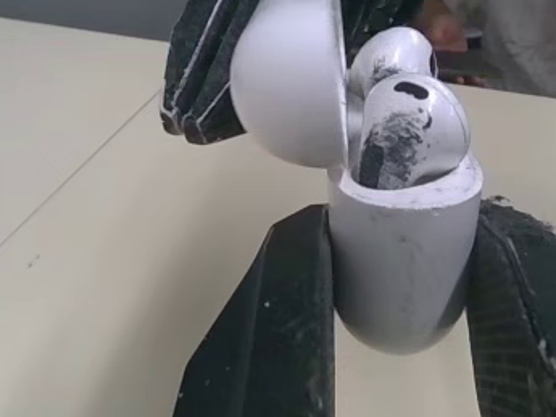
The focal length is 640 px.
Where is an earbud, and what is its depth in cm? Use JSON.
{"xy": [416, 140], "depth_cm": 7.7}
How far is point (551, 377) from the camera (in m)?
0.060
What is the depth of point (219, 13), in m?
0.115
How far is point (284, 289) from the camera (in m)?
0.071
